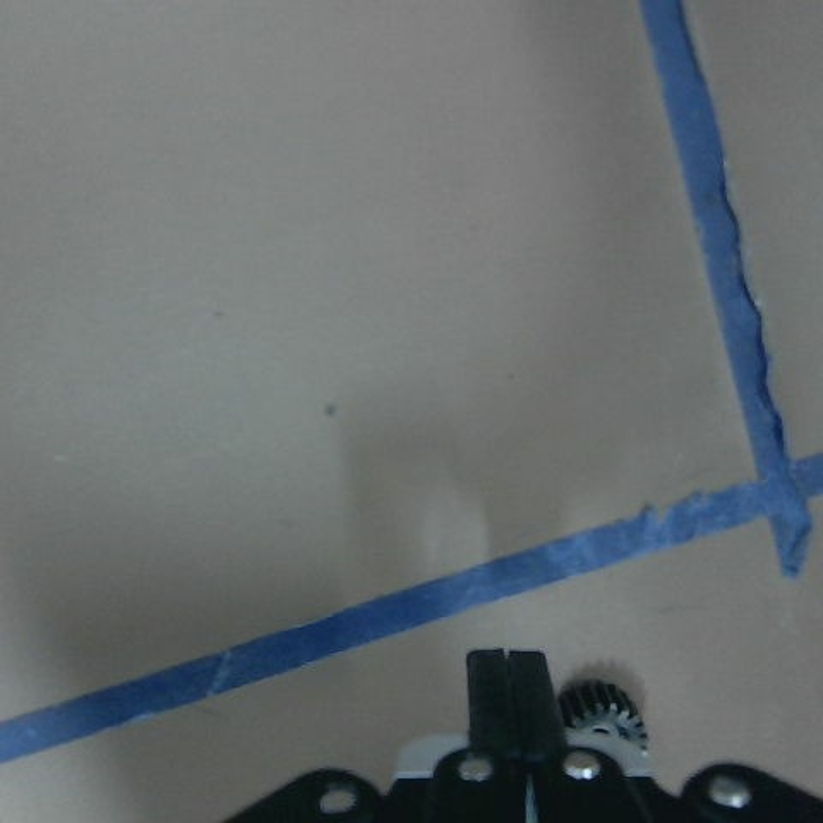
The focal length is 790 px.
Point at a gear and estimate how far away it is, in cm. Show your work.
Pixel: (594, 703)
Edges: (600, 733), (614, 684)
Size in the image = sqrt((614 - 600)**2 + (733 - 684)**2) = 51 px
Physical size ~ 1.2 cm
Depth = focal length * physical size / size in the image = 790 * 1.2 / 51 = 18.6 cm
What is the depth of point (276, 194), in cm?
16.9
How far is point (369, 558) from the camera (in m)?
0.185
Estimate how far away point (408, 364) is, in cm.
17.7
